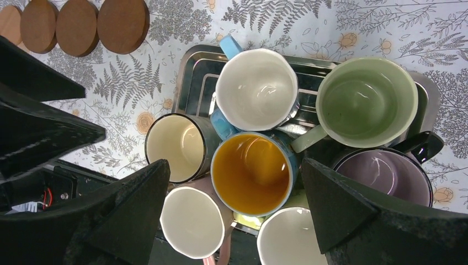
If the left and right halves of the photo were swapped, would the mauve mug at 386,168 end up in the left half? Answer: yes
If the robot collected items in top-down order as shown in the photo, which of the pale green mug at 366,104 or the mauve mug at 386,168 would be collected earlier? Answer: the pale green mug
